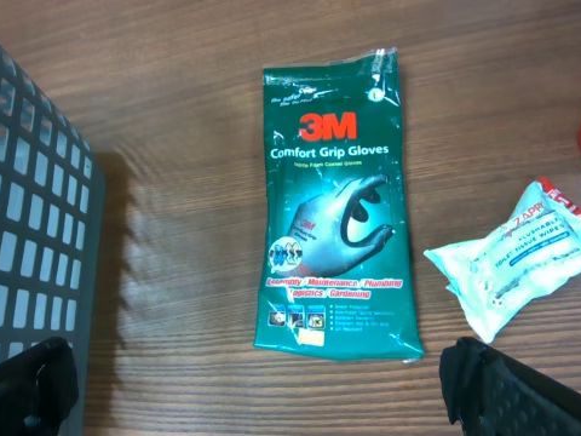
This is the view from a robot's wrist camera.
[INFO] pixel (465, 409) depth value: 93 millimetres.
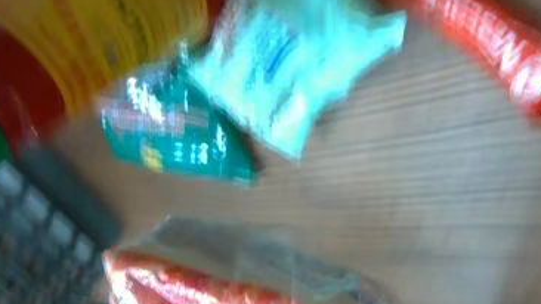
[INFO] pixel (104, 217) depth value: 572 millimetres.
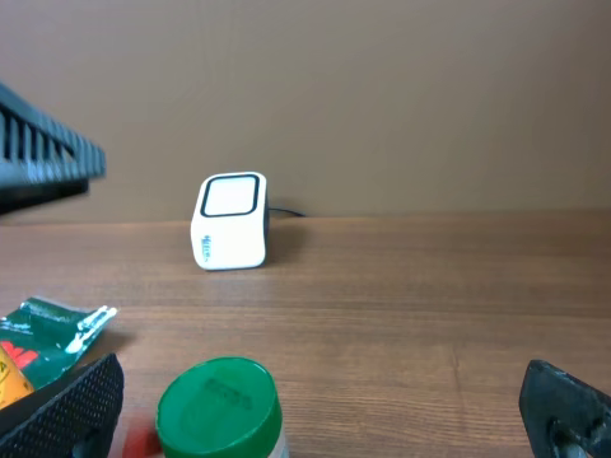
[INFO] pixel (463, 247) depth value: 514 millimetres.
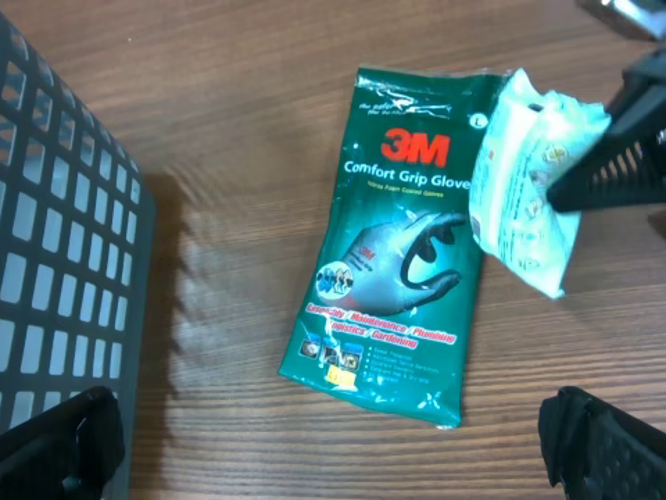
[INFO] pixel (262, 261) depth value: 400 millimetres.
